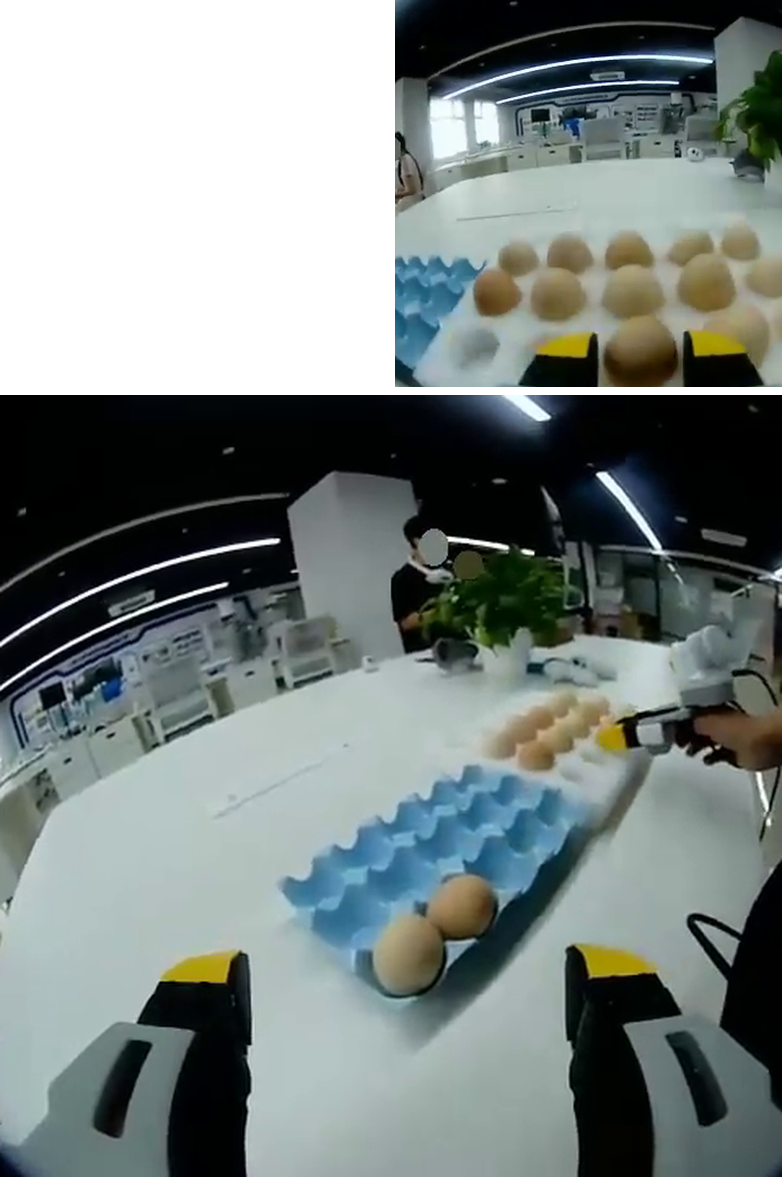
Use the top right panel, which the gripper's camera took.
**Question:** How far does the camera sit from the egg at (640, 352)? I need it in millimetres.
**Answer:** ~90 millimetres

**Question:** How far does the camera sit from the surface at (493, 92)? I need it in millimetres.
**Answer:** ~5869 millimetres

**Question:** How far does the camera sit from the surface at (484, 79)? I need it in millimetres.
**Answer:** ~4719 millimetres

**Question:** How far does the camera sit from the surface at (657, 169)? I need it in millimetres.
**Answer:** ~729 millimetres

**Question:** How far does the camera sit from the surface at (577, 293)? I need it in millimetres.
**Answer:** ~147 millimetres

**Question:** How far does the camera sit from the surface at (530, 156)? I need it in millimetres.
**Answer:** ~2649 millimetres

